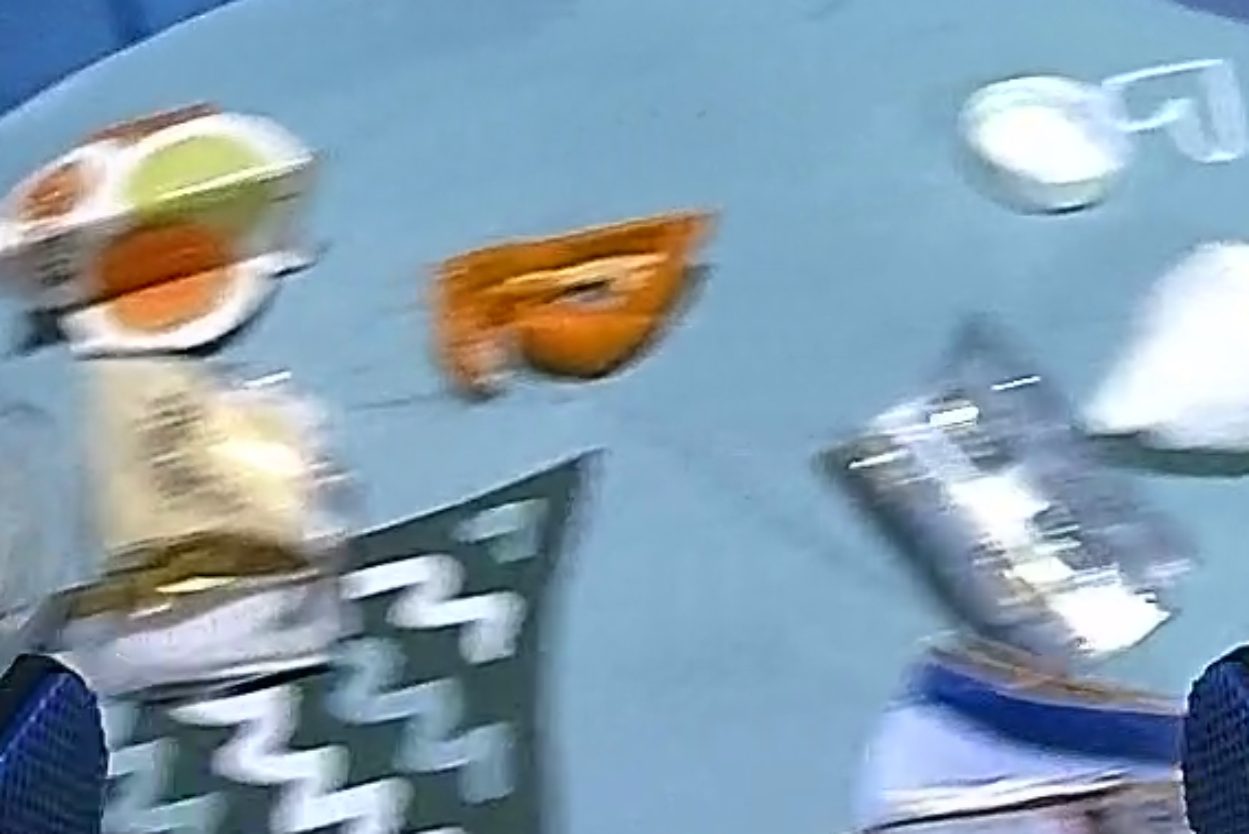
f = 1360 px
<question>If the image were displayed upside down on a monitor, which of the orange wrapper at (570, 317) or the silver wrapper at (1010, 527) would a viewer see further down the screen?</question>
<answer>The orange wrapper.</answer>
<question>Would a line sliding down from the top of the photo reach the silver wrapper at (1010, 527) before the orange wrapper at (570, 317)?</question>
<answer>No.</answer>
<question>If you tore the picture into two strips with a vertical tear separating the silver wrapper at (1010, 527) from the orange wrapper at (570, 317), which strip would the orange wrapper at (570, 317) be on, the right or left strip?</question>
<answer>Left.</answer>
